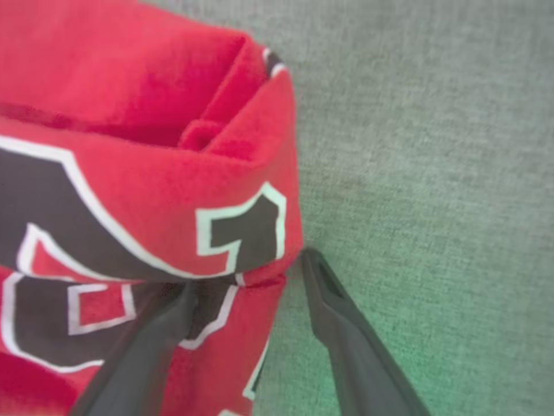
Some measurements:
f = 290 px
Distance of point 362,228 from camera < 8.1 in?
yep

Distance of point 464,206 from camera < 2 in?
nope

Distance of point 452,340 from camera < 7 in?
yep

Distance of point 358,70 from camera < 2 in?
nope

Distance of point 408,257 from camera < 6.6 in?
yep

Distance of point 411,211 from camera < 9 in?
yep

